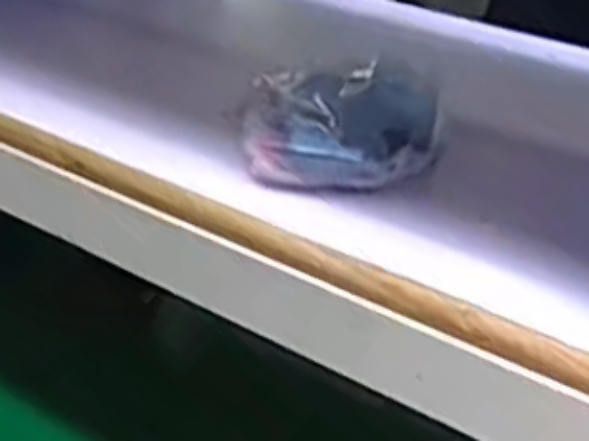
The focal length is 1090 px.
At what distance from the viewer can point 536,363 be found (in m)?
0.402

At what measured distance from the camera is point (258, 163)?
1.566 feet

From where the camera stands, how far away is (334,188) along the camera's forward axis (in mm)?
470

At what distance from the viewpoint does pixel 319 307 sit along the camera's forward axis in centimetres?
95.5

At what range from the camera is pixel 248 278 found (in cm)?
92.4

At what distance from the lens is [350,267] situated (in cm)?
43.1

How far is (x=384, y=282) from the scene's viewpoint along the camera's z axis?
424 mm

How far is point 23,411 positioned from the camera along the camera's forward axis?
0.692 m
